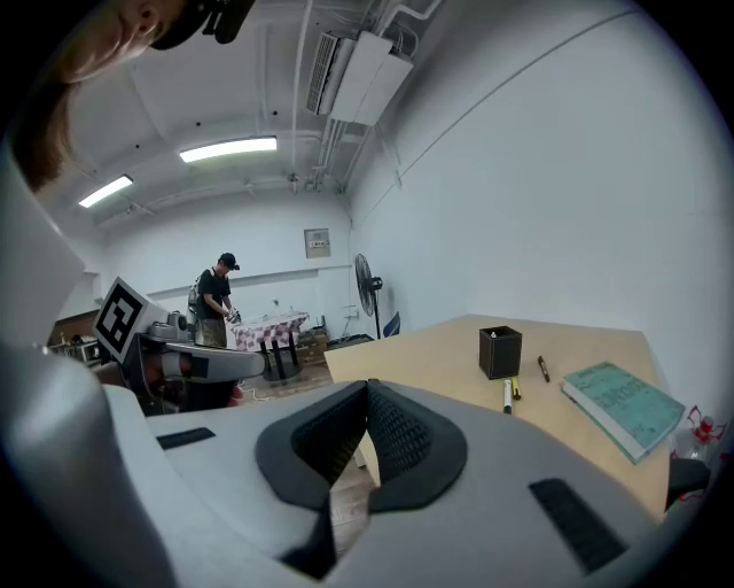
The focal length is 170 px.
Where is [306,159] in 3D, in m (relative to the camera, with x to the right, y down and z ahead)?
(-1.011, -2.201, 2.331)

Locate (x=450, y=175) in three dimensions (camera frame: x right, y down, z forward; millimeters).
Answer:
(585, -852, 1037)

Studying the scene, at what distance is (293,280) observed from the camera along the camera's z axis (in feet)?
9.419

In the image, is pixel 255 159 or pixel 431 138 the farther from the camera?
pixel 255 159

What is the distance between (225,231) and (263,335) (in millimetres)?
2218

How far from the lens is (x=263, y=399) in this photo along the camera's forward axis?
145.4 centimetres

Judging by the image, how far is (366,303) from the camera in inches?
80.07

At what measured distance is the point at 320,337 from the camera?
274.9 centimetres

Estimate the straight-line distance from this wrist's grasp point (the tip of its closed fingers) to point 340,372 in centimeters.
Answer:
51.9

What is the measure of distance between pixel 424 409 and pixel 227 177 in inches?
144.12

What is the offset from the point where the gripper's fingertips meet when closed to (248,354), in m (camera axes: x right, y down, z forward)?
(-0.113, 0.007, 0.041)

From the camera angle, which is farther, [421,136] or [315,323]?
[315,323]

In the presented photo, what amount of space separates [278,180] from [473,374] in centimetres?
343.1

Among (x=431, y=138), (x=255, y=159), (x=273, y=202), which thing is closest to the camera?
(x=431, y=138)

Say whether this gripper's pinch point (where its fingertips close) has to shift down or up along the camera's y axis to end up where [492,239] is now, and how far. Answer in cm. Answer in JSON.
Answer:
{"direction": "up", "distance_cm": 37.0}

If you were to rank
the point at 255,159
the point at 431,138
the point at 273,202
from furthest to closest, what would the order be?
the point at 273,202
the point at 255,159
the point at 431,138

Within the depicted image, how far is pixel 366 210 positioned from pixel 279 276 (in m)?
1.810

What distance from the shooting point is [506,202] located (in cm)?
73.2

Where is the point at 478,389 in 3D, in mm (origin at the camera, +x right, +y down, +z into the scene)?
(268, 234, 348)

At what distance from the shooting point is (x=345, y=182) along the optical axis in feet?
9.279

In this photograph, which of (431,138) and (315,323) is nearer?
(431,138)

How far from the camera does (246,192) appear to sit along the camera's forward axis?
2.499 metres

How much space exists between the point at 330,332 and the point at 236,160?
3.297 metres

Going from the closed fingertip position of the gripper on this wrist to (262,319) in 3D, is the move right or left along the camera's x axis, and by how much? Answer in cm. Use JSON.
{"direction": "left", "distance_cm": 132.3}

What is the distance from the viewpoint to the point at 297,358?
8.185 ft

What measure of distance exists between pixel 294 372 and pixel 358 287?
1.374 m

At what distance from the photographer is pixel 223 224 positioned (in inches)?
94.32
